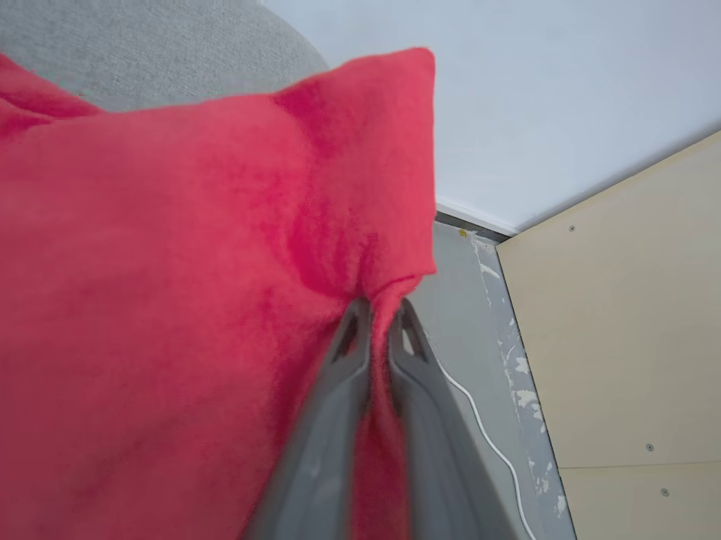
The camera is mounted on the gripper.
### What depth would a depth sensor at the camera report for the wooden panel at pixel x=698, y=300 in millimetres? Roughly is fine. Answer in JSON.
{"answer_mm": 599}

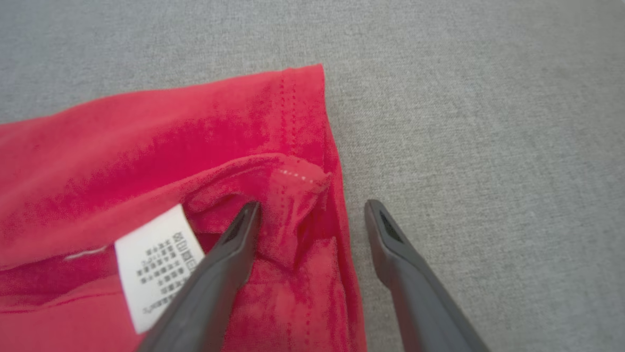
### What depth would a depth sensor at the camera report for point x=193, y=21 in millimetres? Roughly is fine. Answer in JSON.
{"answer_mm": 172}

